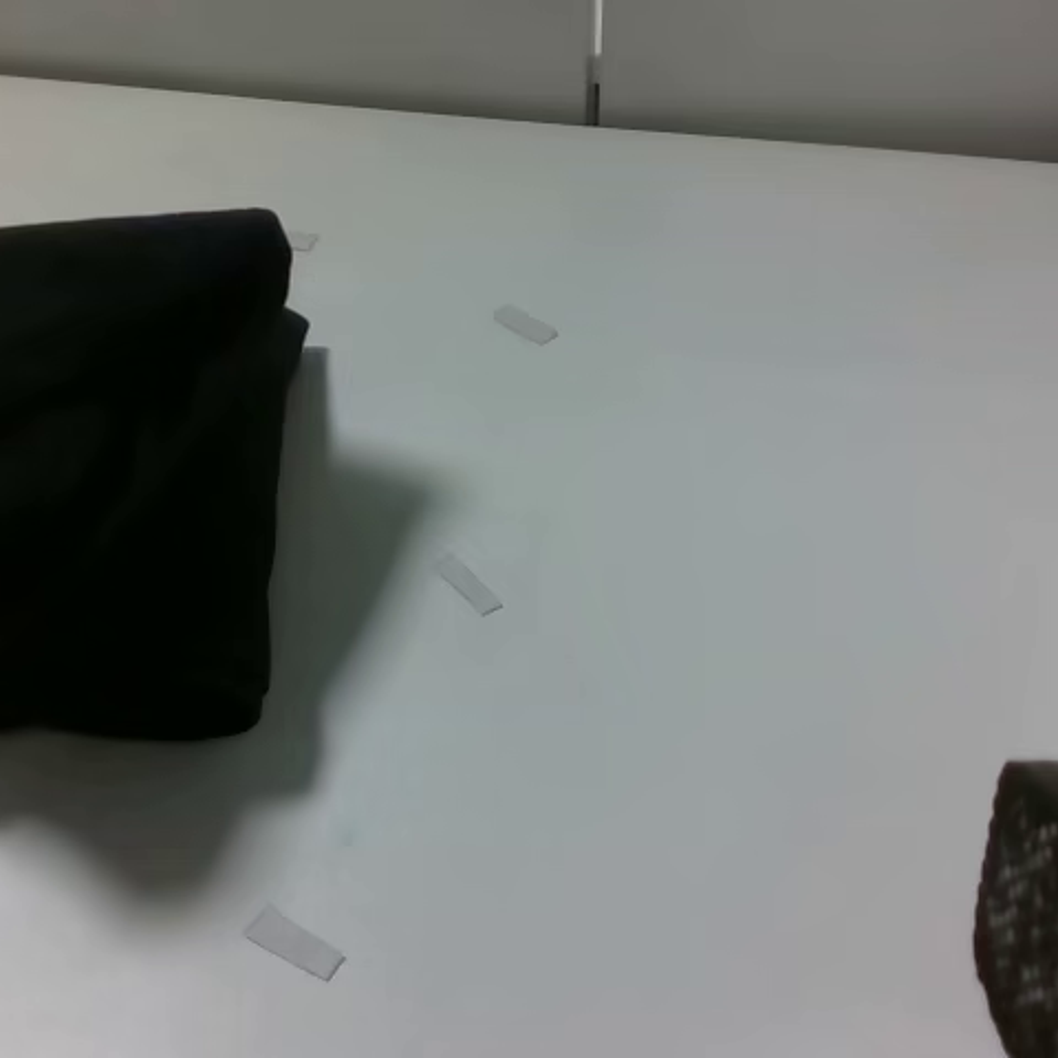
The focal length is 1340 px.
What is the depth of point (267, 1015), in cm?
39.3
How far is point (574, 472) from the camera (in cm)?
53.2
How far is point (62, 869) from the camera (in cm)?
42.7
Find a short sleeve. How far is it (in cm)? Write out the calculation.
Location: (51, 463)
Edges: (11, 227), (15, 727)
Span in pixels = sqrt((15 - 11)^2 + (727 - 227)^2) = 500 px
True span ≈ 17.3 cm
Distance = focal length * true span / span in pixels = 1340 * 17.3 / 500 = 46.4 cm
